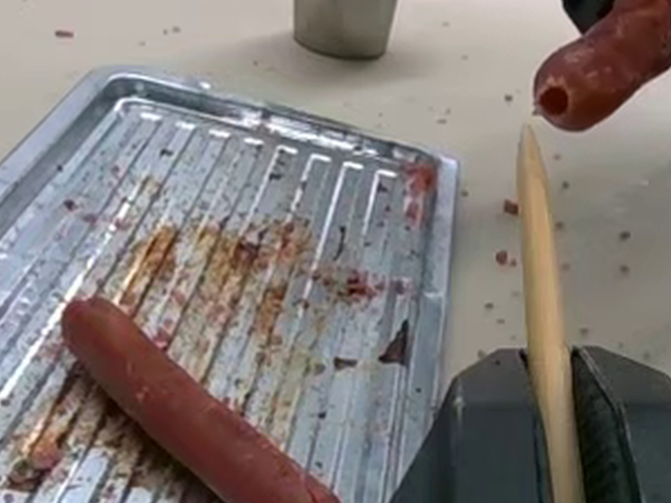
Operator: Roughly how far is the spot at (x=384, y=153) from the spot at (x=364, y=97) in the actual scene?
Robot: roughly 6.5 centimetres
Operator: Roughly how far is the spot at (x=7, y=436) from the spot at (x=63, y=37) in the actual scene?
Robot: roughly 25.0 centimetres
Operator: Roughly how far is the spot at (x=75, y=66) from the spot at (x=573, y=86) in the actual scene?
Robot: roughly 26.0 centimetres
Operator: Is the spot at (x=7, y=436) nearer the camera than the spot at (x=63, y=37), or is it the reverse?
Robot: Should be the spot at (x=7, y=436).
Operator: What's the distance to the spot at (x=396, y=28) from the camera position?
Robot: That's 49.7 centimetres.
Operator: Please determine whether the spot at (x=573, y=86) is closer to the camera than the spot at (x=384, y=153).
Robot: yes
